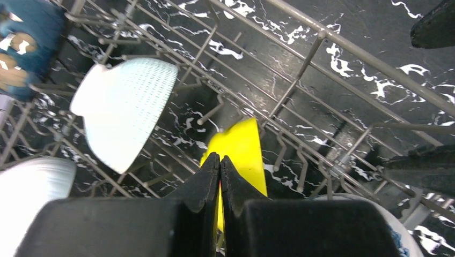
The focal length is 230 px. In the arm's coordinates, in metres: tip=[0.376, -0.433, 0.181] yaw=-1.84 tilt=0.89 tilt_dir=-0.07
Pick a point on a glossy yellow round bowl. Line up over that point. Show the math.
Glossy yellow round bowl: at (236, 143)
Where the gripper would land: (249, 143)
Error right in the image ≈ 0.006 m, ignoring height (the point only appears left of the landing spot because of the viewpoint)
Error up in the image ≈ 0.009 m
Image right, in the arm's axes = (cos(yaw), sin(yaw)) = (cos(-1.84), sin(-1.84)) = (-0.266, -0.964)
Image up, in the arm's axes = (-sin(yaw), cos(yaw)) = (0.964, -0.266)
Move = error right × image right + error up × image up = 0.006 × (-0.266, -0.964) + 0.009 × (0.964, -0.266) = (0.007, -0.008) m
Target = tip + move = (0.376, -0.433) + (0.007, -0.008) = (0.383, -0.441) m
Distance to move = √(0.007² + (-0.008)²) = 0.011 m
Lined up before moving (within 0.02 m)? 0.011 < 0.02, so yes
